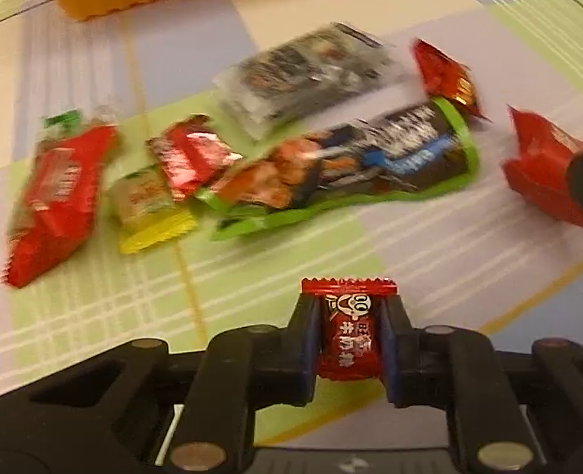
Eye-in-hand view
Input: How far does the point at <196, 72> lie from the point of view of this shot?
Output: 274mm
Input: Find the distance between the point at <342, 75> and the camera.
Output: 235mm
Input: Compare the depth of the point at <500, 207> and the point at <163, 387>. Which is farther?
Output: the point at <500, 207>
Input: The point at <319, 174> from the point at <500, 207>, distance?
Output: 77mm
